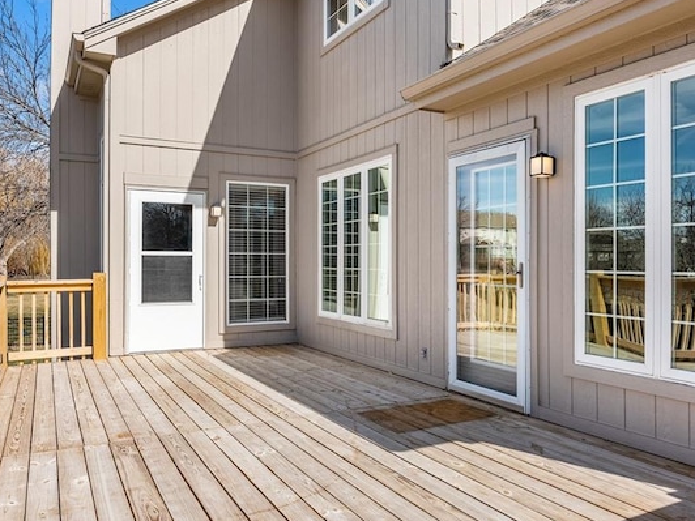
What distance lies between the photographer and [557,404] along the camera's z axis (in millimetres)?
3835

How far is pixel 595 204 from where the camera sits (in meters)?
3.60

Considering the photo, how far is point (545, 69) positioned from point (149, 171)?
15.9ft

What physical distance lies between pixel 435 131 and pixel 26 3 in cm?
1127

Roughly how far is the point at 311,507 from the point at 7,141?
37.7 ft

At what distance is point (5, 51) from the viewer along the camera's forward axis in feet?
38.0

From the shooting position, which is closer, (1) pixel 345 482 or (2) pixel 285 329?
(1) pixel 345 482

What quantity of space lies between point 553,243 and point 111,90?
213 inches

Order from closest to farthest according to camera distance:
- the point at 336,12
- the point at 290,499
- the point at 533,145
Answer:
the point at 290,499 < the point at 533,145 < the point at 336,12

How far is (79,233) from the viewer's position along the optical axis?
7889 millimetres

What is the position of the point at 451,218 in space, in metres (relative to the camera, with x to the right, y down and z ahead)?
(0.92, -0.37, 4.82)

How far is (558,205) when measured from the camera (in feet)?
12.6

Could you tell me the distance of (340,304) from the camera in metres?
6.59

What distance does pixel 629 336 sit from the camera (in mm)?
3361

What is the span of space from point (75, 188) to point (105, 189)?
5.40ft

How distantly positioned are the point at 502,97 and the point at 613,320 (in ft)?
6.39

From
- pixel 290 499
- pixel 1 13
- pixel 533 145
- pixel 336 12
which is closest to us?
pixel 290 499

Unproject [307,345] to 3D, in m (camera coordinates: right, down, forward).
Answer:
(-0.53, 1.14, 7.36)

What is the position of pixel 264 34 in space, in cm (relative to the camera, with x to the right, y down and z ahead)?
(-114, -312, 762)

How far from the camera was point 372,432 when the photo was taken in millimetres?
3659

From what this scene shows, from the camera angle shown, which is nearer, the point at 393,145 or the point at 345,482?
the point at 345,482

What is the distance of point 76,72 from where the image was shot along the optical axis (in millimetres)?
7229

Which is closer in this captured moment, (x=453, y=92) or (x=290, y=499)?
(x=290, y=499)
